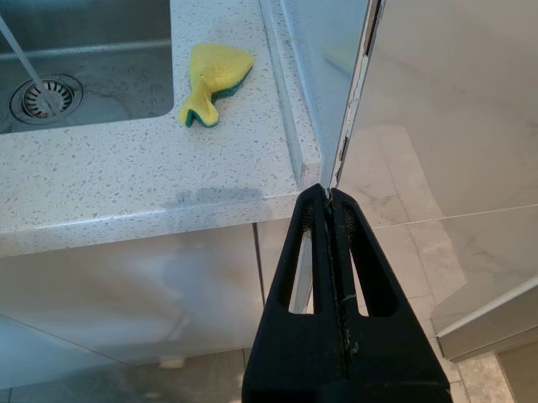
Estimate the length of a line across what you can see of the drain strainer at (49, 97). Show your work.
True size ≈ 11.6 cm
Opposite edges: (11, 112), (80, 86)
Size in the image = √((80 - 11)² + (112 - 86)²) = 74 px
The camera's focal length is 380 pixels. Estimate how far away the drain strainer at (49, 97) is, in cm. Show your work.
Distance = focal length · true size / size in the image = 380 · 11.6 / 74 = 59.6 cm
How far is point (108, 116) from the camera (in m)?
0.632
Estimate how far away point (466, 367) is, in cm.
102.8
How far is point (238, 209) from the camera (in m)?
0.317
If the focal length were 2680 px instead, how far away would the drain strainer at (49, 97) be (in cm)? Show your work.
Distance = focal length · true size / size in the image = 2680 · 11.6 / 74 = 420.1 cm
